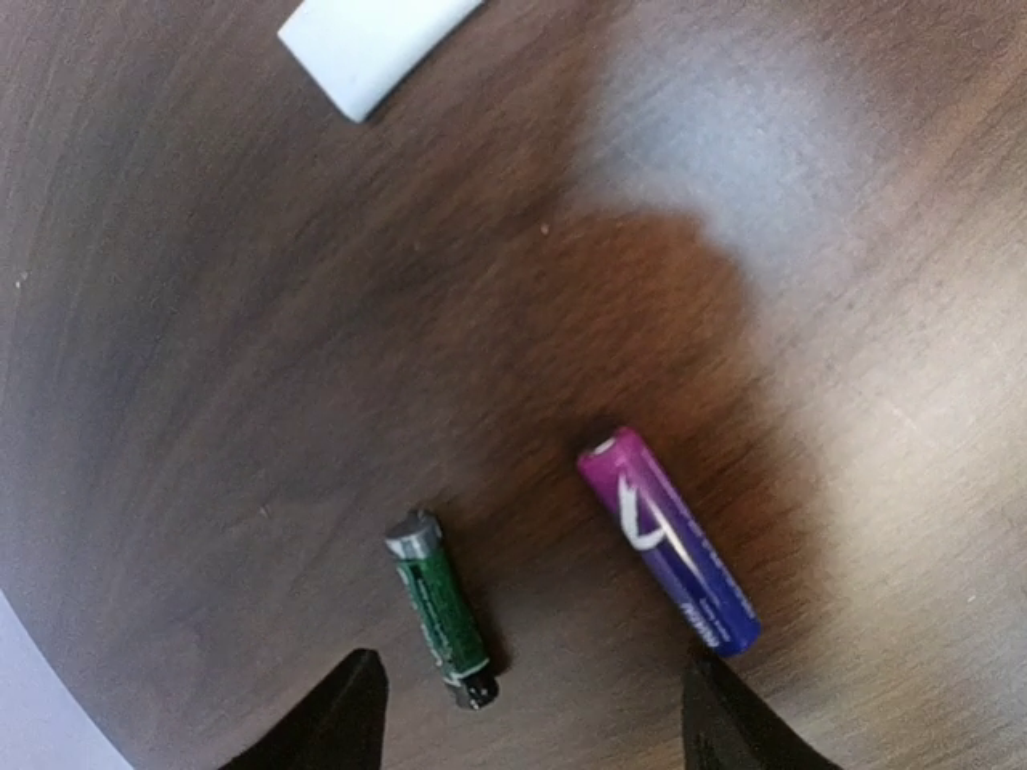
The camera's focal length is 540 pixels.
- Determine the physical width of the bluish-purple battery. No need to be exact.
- 10 mm
